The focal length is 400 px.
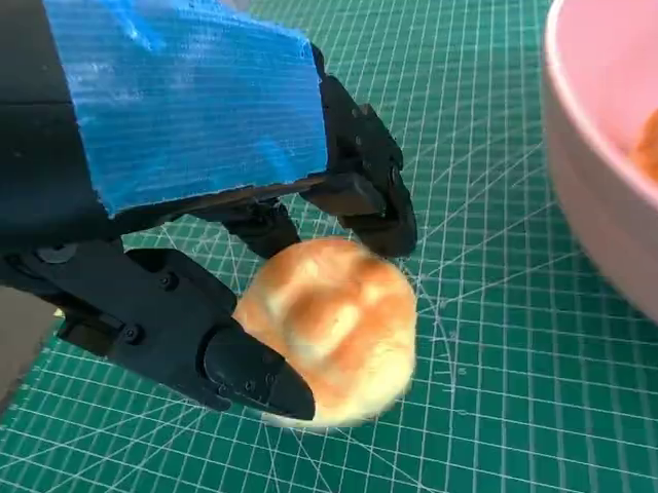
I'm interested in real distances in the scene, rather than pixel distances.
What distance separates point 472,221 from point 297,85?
0.15 m

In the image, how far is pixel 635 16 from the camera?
0.16 metres

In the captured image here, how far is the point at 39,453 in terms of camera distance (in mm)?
185

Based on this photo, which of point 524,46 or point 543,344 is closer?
point 543,344

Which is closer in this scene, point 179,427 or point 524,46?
point 179,427

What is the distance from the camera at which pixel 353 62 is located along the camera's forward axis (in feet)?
0.97

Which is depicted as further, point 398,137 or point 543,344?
point 398,137

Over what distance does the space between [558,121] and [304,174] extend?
8.0 cm

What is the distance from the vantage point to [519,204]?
0.664 feet

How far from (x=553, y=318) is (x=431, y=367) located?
5.6 centimetres

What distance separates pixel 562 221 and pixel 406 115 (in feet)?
0.37

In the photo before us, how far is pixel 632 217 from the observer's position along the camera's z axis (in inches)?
3.73

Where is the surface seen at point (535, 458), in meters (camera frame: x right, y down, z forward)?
(0.076, 0.076, 0.145)

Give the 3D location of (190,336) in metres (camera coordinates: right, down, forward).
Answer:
(-0.029, 0.018, 0.084)

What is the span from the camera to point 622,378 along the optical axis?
0.502 ft

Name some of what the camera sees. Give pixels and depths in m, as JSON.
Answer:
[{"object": "bun", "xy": [331, 327], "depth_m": 0.143}]

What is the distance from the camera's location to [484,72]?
260mm

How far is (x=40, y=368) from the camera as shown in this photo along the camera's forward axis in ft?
0.69
